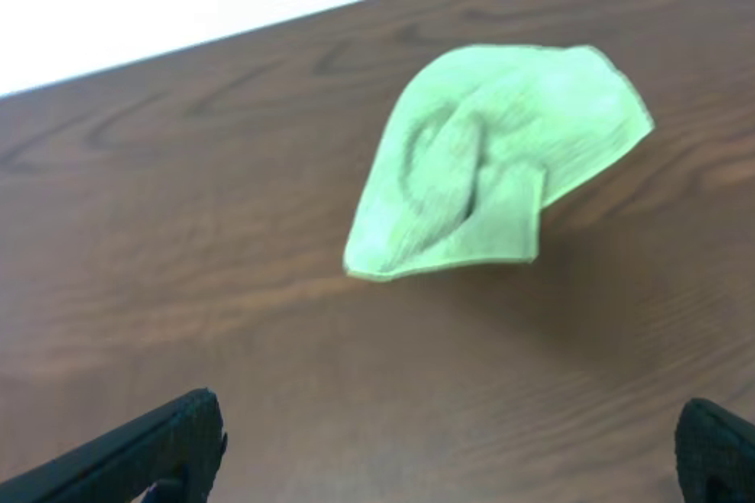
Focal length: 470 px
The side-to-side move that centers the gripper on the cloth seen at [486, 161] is three centimetres to the right.
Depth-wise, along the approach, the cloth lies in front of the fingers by thirty centimetres.
